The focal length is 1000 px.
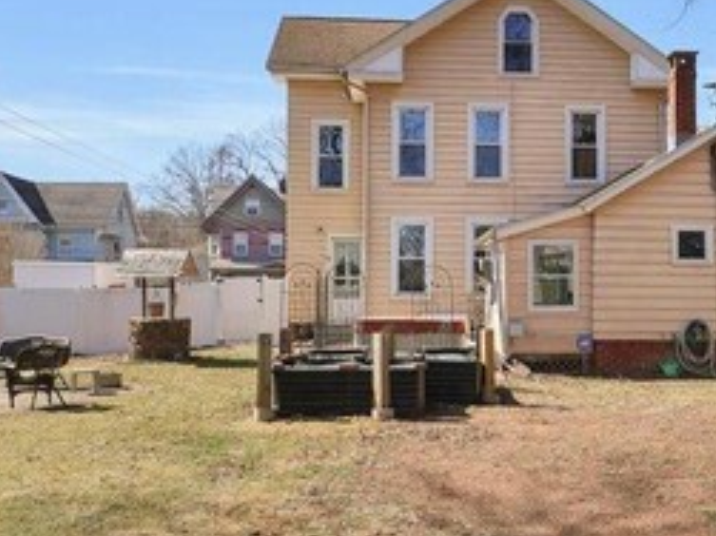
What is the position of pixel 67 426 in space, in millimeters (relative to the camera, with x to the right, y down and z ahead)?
(-3527, 1954, 12740)

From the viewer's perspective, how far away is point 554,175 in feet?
73.3

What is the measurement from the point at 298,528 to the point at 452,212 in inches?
624

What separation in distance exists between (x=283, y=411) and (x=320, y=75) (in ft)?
41.9

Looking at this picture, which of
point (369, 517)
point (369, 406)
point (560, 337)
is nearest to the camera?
point (369, 517)

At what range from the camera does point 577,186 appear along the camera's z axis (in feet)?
72.9

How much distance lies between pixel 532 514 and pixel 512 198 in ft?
51.4

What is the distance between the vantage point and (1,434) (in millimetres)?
12185

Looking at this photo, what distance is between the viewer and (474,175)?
22.5 metres

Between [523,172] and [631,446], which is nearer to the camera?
[631,446]

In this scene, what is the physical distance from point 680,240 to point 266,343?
9.17 metres

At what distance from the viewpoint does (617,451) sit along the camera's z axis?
937 cm

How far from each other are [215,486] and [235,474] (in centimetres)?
47

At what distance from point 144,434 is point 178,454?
160 cm

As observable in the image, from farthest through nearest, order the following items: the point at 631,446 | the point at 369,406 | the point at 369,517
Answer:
the point at 369,406 → the point at 631,446 → the point at 369,517

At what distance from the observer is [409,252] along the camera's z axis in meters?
22.7

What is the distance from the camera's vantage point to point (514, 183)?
22392 mm

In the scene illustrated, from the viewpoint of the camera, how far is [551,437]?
1043 centimetres

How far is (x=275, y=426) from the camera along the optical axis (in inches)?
472

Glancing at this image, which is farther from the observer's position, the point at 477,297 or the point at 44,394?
the point at 477,297

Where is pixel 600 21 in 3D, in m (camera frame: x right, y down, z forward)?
(5.40, -5.48, 21.95)

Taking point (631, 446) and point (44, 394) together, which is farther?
point (44, 394)

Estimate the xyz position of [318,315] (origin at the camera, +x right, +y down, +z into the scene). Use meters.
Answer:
(-0.86, 1.09, 23.29)
